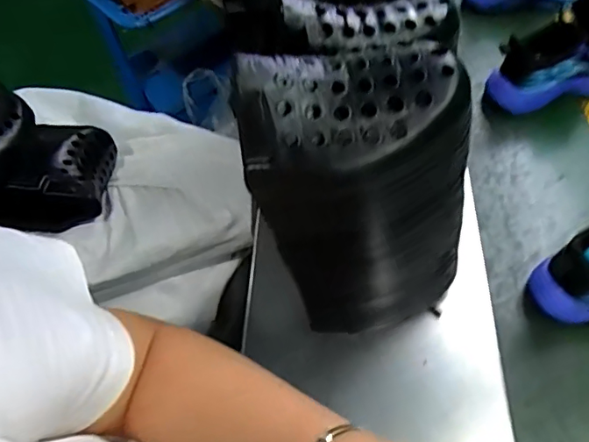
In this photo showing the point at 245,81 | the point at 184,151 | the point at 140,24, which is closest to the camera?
the point at 245,81

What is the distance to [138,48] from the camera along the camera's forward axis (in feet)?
4.483

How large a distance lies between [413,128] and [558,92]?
0.441m

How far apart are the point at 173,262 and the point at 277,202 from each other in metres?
0.286

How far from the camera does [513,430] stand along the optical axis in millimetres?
457

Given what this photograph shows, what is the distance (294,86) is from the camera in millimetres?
315

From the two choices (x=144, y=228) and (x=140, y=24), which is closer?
(x=144, y=228)

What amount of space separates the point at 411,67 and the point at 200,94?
1240mm

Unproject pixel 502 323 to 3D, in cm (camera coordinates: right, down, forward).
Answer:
(20.6, 10.1, 52.3)

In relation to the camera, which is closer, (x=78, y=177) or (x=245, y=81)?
(x=245, y=81)

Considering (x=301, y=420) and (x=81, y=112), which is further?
(x=81, y=112)

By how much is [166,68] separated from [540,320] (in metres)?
1.157

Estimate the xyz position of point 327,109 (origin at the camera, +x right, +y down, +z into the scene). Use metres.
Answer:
(0.020, -0.067, 0.318)

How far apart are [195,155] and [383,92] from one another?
37.4cm

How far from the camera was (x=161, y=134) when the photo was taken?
2.357ft

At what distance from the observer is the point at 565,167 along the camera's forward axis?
2.046 feet

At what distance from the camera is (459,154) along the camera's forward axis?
1.143ft

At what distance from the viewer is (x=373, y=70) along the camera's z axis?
0.327 metres

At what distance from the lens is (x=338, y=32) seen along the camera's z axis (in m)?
0.365

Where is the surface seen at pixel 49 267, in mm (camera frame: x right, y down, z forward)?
(-140, 27, 303)

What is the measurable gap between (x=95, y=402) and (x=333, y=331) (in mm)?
266

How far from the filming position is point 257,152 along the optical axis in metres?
0.325

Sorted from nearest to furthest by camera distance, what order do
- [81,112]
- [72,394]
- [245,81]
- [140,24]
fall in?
[72,394] < [245,81] < [81,112] < [140,24]
